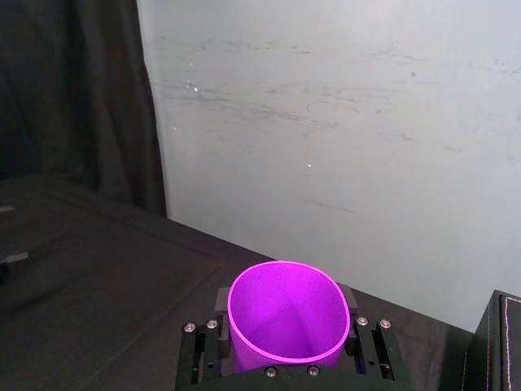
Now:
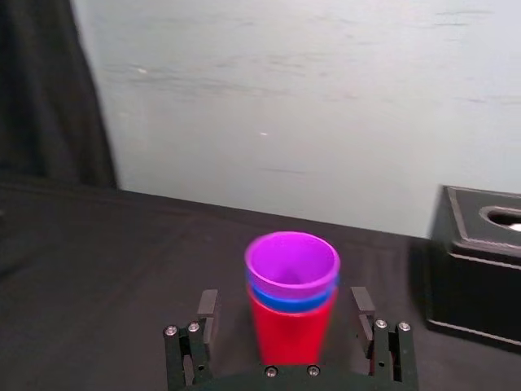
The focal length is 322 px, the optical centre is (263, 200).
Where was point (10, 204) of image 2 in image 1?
[58, 219]
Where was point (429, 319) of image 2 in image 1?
out of view
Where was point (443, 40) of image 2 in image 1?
out of view
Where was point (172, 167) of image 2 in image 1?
[216, 185]
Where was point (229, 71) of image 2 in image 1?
[280, 98]
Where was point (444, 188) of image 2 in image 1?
[499, 296]
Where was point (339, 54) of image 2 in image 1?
[399, 92]
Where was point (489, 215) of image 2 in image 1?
out of view
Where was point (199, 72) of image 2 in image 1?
[249, 97]
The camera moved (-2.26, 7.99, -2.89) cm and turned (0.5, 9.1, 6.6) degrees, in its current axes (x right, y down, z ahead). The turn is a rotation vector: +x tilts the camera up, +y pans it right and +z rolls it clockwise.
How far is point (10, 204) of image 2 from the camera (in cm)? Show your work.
Match in image 1: (58, 219)
Lens distortion: small
Corrected for the turn = (58, 219) rotated by (-0.5, -9.1, -6.6) degrees = (-18, 254)
Parallax in y = 254 - 204 = 50 px
Pixels from centre = 254 - 200 = 54 px
Depth = (focal length × move down - pixels from centre × move ahead) / parallax = (322 × 7.99 - 54 × (-2.89)) / 50 = (2572.78 - (-156.06)) / 50 = 2728.84 / 50 = 54.6 cm
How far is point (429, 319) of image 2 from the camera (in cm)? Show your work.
Match in image 1: out of view, so can't triangulate
Estimated depth ≈ 29.2 cm
